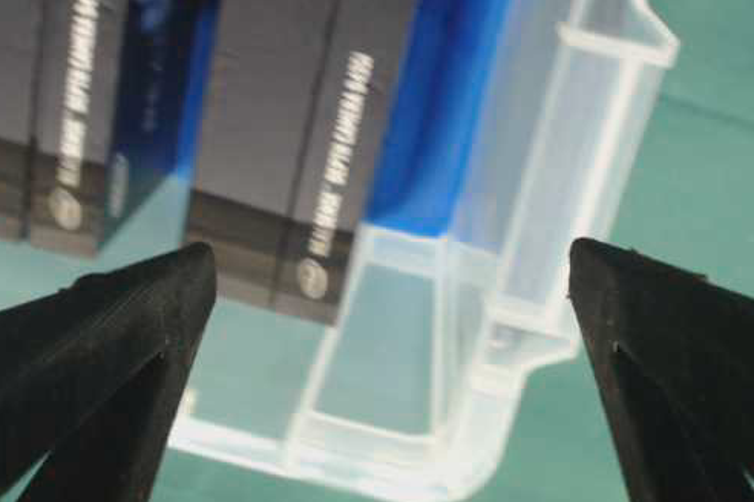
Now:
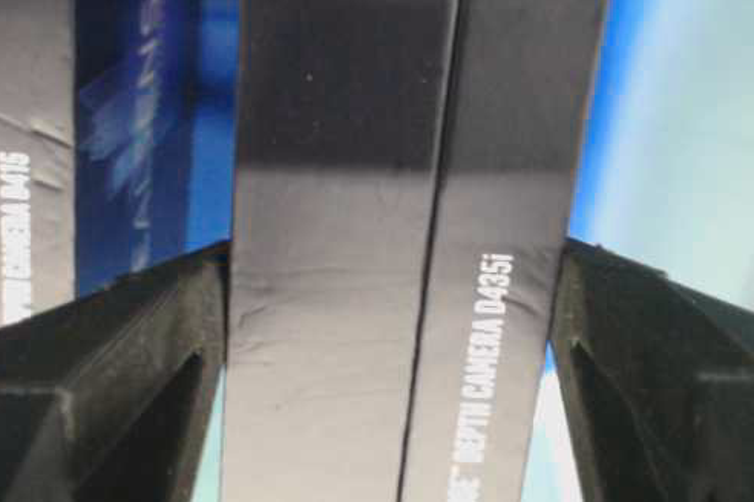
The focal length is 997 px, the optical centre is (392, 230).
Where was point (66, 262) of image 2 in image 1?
[114, 66]
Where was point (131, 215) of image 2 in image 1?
[152, 57]
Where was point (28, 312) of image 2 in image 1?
[85, 97]
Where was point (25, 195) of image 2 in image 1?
[93, 13]
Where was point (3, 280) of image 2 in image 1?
[72, 71]
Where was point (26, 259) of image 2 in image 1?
[90, 58]
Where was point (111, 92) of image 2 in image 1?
out of view
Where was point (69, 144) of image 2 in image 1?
out of view
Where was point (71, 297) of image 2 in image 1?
[114, 86]
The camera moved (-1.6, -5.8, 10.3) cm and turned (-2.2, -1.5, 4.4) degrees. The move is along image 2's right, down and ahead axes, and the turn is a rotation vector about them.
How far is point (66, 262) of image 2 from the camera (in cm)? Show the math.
Same point in image 1: (114, 66)
Lens distortion: small
Without the rotation = (114, 66) rotated by (2.2, 1.5, -4.4) degrees = (127, 49)
Parallax in y = 49 - 262 = -213 px
Pixels from centre = 49 - 230 = -181 px
Depth = (focal length * move down - pixels from centre * move ahead) / parallax = (997 * (-5.8) - (-181) * 10.3) / (-213) = (-5782.6 - (-1864.3)) / (-213) = -3918.3 / (-213) = 18.4 cm
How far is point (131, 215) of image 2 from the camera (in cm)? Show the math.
Same point in image 1: (152, 57)
Lens distortion: small
Without the rotation = (152, 57) rotated by (2.2, 1.5, -4.4) degrees = (164, 37)
Parallax in y = 37 - 215 = -178 px
Pixels from centre = 37 - 230 = -193 px
Depth = (focal length * move down - pixels from centre * move ahead) / parallax = (997 * (-5.8) - (-193) * 10.3) / (-178) = (-5782.6 - (-1987.9)) / (-178) = -3794.7 / (-178) = 21.3 cm
